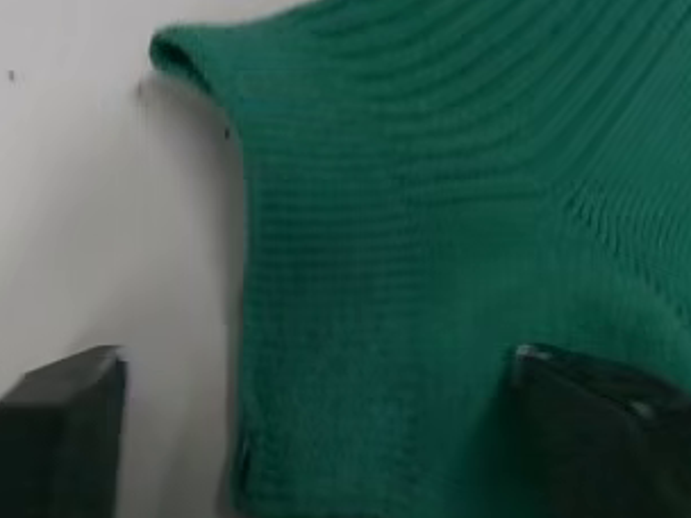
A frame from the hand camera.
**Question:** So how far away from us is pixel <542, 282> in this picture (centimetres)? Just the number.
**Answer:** 11

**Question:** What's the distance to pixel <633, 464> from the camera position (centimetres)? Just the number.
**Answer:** 7

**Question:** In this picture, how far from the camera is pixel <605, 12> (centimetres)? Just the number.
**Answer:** 12

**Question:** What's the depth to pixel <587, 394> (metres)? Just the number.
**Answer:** 0.08

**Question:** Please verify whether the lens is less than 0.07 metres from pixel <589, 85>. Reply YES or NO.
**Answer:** NO.

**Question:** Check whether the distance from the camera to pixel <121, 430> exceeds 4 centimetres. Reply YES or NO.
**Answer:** YES.

